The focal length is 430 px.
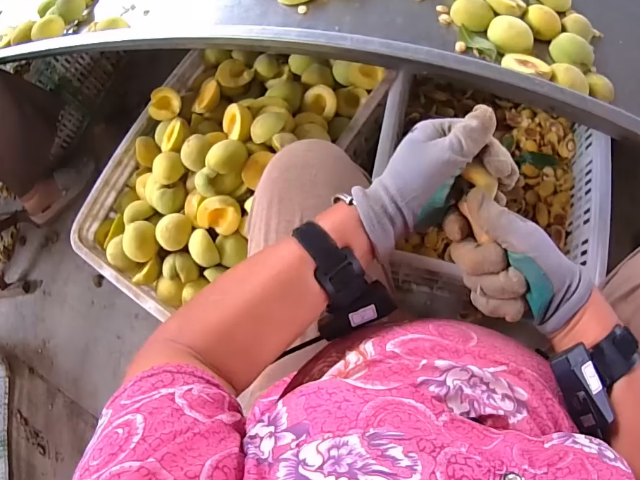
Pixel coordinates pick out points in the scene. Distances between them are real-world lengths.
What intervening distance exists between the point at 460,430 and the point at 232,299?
18.4 centimetres

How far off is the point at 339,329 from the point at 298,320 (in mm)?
50

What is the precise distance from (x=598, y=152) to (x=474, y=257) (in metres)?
0.438

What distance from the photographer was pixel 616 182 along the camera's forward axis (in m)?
0.990

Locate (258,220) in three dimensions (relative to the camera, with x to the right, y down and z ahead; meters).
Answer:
(-0.069, -0.023, 0.491)

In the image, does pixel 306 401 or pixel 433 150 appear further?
pixel 433 150

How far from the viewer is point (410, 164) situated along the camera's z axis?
1.116ft

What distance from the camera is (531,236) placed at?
31.6 cm

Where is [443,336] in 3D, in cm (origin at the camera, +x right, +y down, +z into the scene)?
(9.9, 7.6, 33.0)

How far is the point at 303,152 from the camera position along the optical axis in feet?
1.580

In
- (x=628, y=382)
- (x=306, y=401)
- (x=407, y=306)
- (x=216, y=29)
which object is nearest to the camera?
(x=306, y=401)

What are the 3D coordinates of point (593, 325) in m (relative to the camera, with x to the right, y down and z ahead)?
(0.226, 0.062, 0.302)

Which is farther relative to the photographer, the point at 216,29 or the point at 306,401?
the point at 216,29

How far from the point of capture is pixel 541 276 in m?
0.314

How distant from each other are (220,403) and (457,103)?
2.346 feet

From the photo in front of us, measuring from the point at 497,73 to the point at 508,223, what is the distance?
0.694 ft

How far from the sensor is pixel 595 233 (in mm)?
566

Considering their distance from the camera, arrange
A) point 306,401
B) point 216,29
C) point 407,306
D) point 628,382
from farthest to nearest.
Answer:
point 407,306 > point 216,29 > point 628,382 > point 306,401

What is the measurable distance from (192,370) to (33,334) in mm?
1013

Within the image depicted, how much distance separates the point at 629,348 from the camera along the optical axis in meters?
0.281

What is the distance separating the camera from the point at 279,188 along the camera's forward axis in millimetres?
471

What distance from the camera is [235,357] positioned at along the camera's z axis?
12.28 inches
